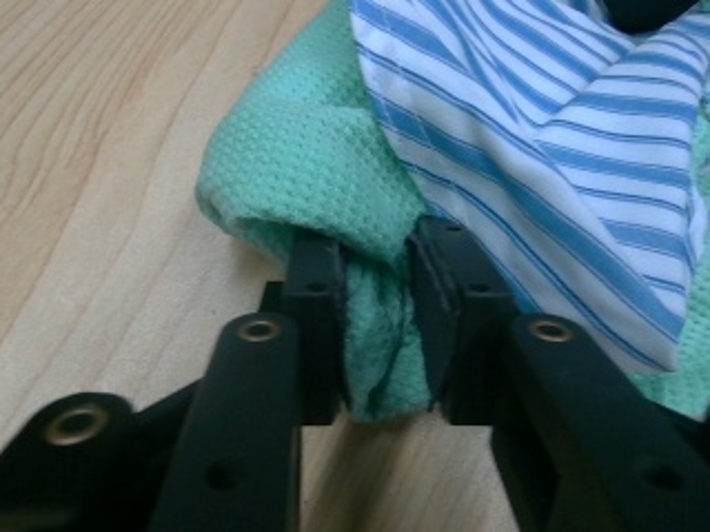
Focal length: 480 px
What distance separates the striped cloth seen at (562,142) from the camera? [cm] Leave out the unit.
11.0
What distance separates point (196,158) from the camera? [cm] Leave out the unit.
12.6
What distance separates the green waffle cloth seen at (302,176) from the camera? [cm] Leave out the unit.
9.0
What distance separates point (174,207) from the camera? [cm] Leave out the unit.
12.0
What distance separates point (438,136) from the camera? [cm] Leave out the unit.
9.9
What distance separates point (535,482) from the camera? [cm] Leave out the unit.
6.4
